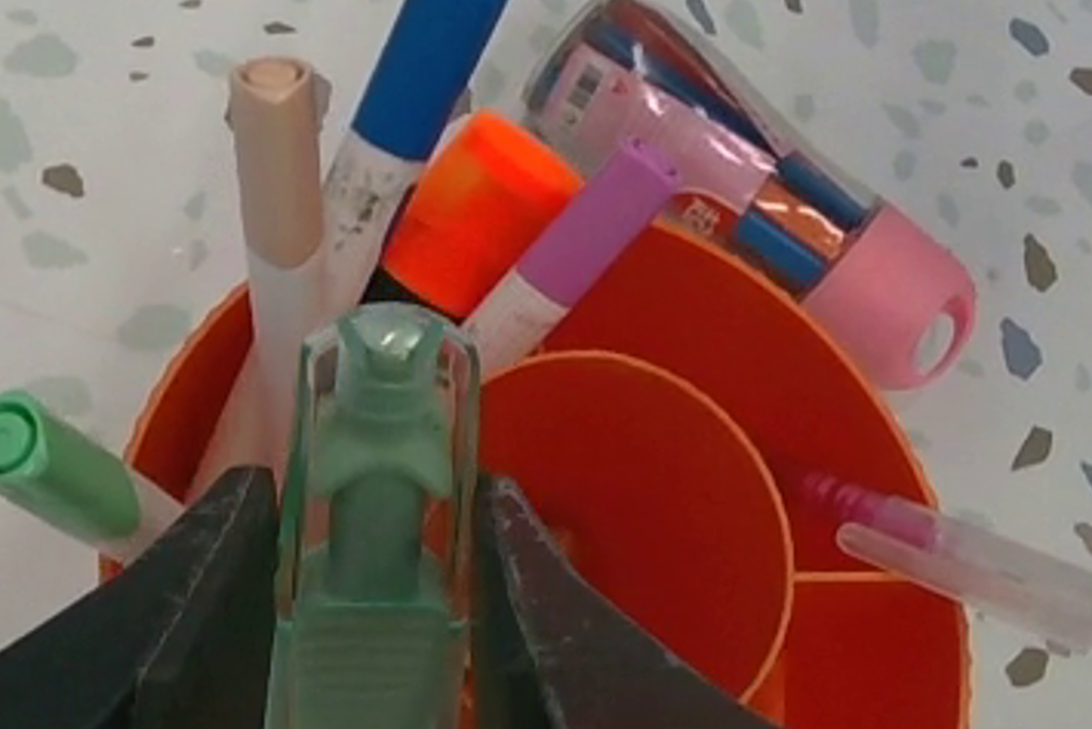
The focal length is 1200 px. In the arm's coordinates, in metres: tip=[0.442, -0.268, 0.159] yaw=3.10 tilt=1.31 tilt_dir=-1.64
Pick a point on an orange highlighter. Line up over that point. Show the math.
Orange highlighter: at (496, 183)
Going straight down, the gripper lands at: (371, 499)
Gap right in the picture ≈ 0.022 m
Gap up in the picture ≈ 0.068 m
Picture right, in the arm's axes = (cos(yaw), sin(yaw)) = (cos(3.10), sin(3.10)) = (-0.999, 0.042)
Picture up, in the arm's axes = (-sin(yaw), cos(yaw)) = (-0.042, -0.999)
Move = gap right · picture right + gap up · picture up = 0.022 · (-0.999, 0.042) + 0.068 · (-0.042, -0.999) = (-0.025, -0.067) m
Target = tip + move = (0.442, -0.268) + (-0.025, -0.067) = (0.417, -0.335) m
Length of the move = √((-0.025)² + (-0.067)²) = 0.072 m
Already lined up (within 0.02 m)? 0.072 ≥ 0.02, so no
